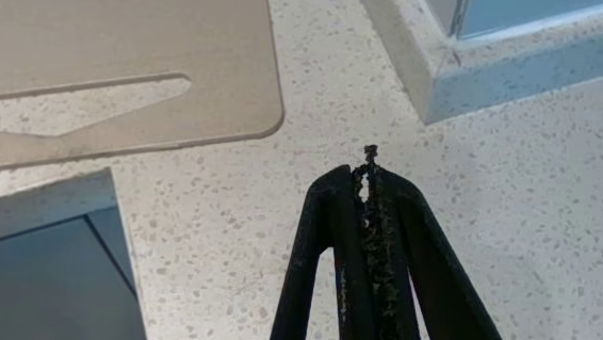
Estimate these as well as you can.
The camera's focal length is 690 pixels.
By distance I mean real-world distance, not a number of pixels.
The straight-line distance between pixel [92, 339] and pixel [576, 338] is 372 mm.
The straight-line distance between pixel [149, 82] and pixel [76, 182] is 66 mm.
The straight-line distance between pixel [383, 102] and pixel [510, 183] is 78 mm.
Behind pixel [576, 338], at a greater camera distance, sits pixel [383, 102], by 67 mm.
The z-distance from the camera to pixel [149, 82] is 370 mm.
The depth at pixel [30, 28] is 393 mm.
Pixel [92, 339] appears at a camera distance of 527 mm.
